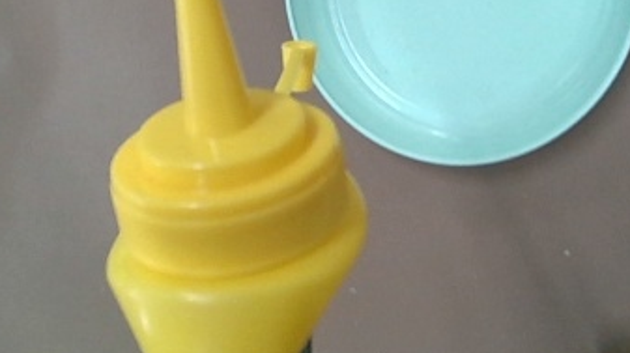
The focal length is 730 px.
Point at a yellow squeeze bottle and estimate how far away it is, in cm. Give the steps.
Pixel: (240, 208)
Edge pixels: (116, 212), (340, 280)
Span in pixels = sqrt((340 - 116)**2 + (280 - 212)**2) = 234 px
True span ~ 3.7 cm
Depth = focal length * true span / span in pixels = 730 * 3.7 / 234 = 11.5 cm
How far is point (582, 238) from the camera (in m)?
0.39
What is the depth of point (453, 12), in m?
0.40
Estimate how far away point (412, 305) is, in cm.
44.5
